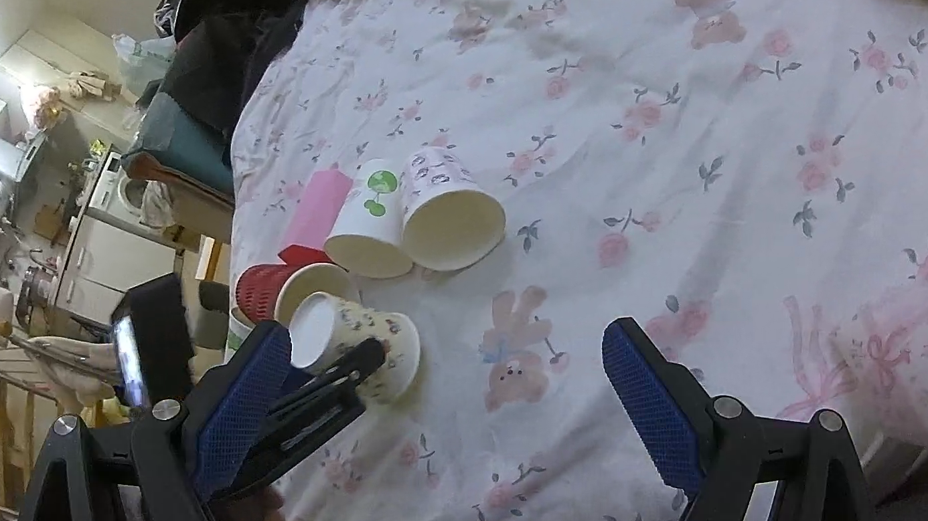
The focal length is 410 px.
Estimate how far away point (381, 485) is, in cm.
25.4
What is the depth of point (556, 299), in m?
0.243
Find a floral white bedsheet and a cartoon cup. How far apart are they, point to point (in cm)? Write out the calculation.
Floral white bedsheet: at (743, 155), depth ≈ 18.6 cm
Cartoon cup: at (363, 239), depth ≈ 29.9 cm
Offset across the image ≈ 23.3 cm
Depth offset = 29.9 - 18.6 = 11.3 cm
Distance = √(offset across the image² + depth offset²) = √(23.3² + 11.3²) = 25.9 cm
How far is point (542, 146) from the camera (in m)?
0.300
